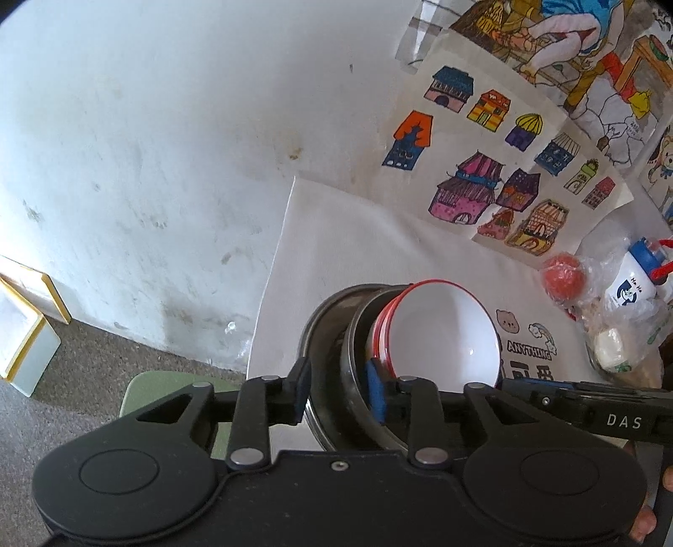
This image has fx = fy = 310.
(1) In the actual world, the point at x=131, y=205 is how far from the point at x=262, y=434? A rough figure will do.
Solution: about 481 millimetres
(2) Estimate the distance from the camera to the point at x=410, y=281. A rough figure will do.
Solution: about 318 millimetres
(3) What's the as-the-crow-flies distance from the point at x=251, y=363 to the point at x=494, y=253? A rough figure will do.
Solution: about 373 millimetres
(4) Is the point at x=251, y=363 in front of the point at x=406, y=221, as seen from the camera? Reply YES or NO.
Solution: YES
